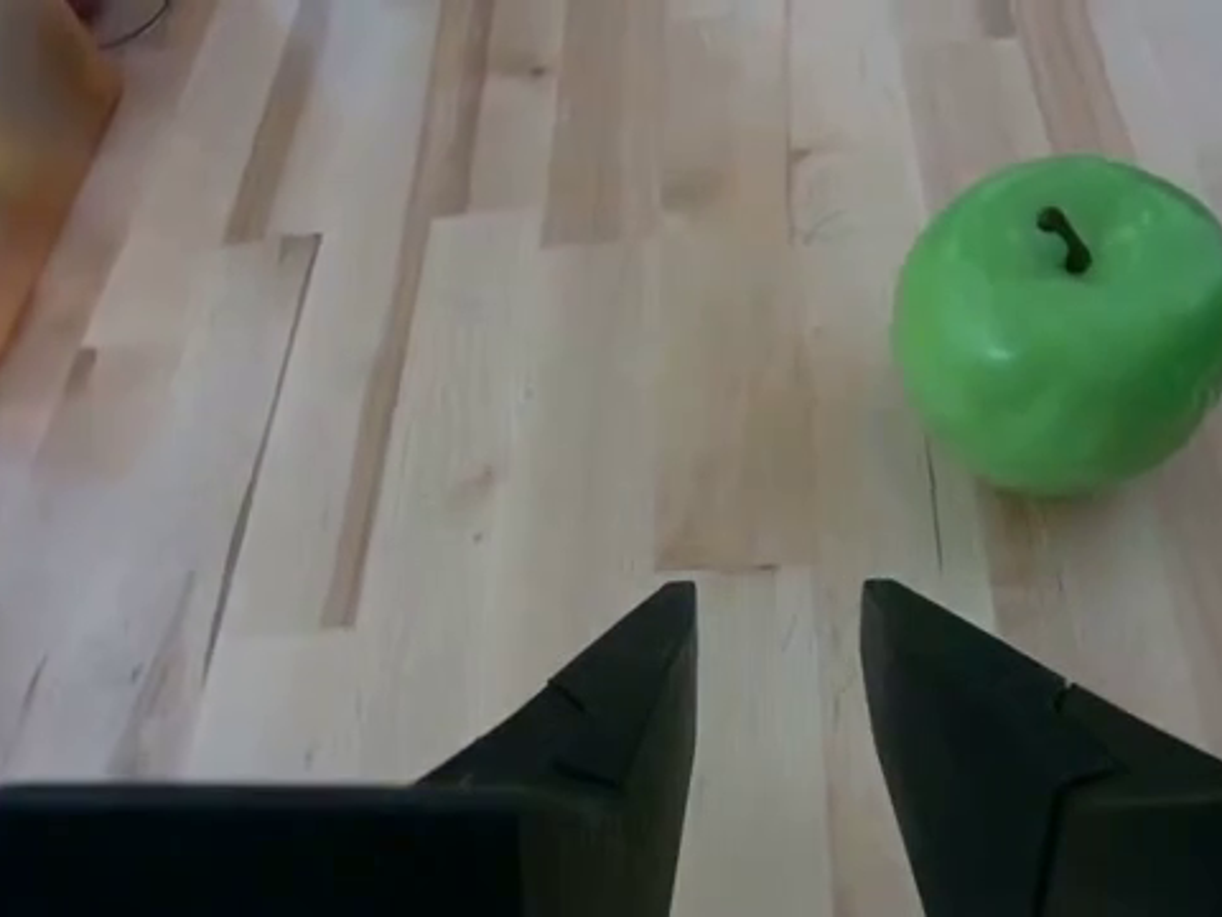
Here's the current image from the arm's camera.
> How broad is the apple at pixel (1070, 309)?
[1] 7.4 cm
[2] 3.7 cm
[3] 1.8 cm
[1] 7.4 cm
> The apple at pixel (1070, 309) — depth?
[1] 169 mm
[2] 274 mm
[1] 169 mm
